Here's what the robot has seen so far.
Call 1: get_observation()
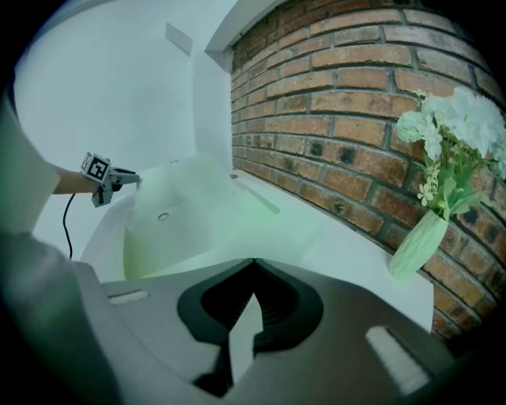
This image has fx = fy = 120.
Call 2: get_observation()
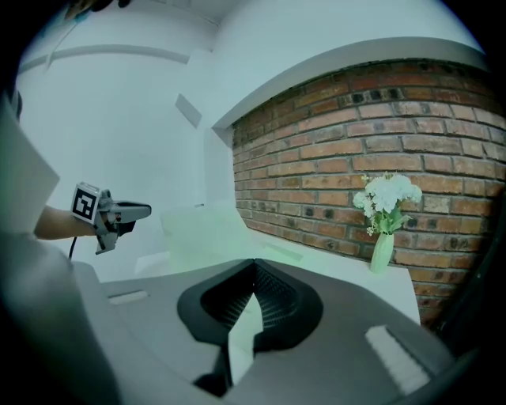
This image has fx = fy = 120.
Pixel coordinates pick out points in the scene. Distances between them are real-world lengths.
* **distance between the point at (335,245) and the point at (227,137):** 86.8 centimetres
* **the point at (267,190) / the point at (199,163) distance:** 48.6 centimetres
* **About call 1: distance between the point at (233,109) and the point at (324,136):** 51.3 centimetres
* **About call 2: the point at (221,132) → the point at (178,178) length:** 42.0 centimetres
